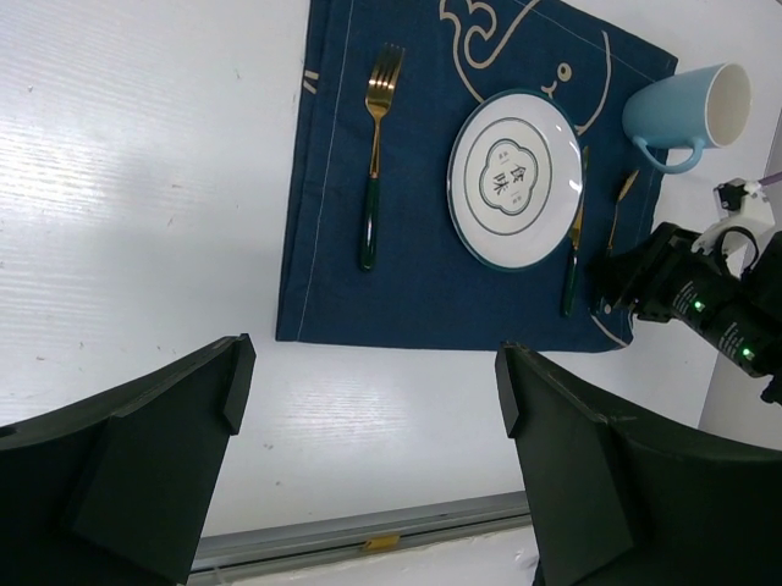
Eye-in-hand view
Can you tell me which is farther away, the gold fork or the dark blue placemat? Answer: The dark blue placemat
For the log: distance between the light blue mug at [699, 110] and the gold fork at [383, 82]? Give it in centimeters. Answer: 31.7cm
